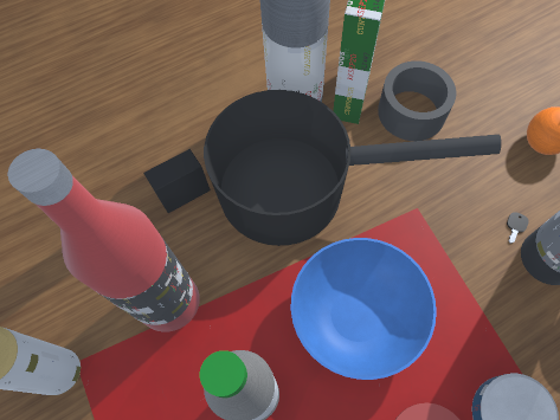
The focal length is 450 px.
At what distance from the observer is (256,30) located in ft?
2.452

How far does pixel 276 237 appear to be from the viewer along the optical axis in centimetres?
55.5

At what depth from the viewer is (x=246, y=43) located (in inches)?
28.98

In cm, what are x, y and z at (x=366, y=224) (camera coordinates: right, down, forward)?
(11.6, 2.0, 59.2)

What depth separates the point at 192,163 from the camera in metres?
0.569

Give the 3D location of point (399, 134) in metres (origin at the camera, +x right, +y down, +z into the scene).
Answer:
(0.171, -0.106, 0.644)

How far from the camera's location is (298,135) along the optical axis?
25.10 inches

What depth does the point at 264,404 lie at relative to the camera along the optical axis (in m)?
0.362

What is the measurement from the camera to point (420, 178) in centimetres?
62.0

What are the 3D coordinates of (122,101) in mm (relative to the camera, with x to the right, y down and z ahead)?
(-225, -154, 693)

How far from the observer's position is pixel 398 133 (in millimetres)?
643

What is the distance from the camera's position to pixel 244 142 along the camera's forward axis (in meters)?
0.634
